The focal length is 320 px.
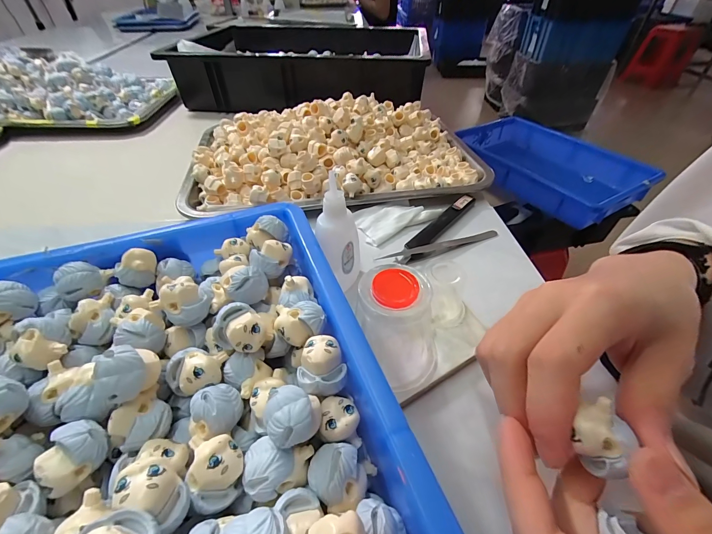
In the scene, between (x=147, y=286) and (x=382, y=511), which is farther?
(x=147, y=286)

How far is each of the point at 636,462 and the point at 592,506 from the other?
0.027 meters

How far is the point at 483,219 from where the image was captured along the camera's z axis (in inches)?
13.37

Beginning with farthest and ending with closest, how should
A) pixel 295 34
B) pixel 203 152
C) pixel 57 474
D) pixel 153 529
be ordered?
pixel 295 34 > pixel 203 152 > pixel 57 474 > pixel 153 529

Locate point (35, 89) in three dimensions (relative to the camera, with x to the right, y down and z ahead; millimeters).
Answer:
(-512, -283, 515)

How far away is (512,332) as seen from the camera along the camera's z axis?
0.153 metres

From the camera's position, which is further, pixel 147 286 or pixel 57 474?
pixel 147 286

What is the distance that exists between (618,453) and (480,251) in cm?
20.5

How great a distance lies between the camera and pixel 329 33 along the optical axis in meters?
0.732

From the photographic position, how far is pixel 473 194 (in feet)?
1.166

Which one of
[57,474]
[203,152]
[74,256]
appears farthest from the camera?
[203,152]

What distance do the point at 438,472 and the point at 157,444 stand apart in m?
0.135

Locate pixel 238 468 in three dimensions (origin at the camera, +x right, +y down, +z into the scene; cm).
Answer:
(-4.9, 8.4, 13.4)

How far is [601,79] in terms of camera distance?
2.109 meters

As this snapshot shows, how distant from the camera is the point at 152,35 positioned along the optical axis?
3.610ft

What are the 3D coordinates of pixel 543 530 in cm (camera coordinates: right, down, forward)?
(6.4, 9.0, 11.0)

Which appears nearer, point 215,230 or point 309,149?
point 215,230

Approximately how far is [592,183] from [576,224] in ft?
0.616

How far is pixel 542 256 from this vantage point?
27.42 inches

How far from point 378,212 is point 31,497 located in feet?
0.976

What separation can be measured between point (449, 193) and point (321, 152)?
14.9 cm

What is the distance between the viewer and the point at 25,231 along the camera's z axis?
317 millimetres

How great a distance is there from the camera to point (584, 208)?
55.9cm
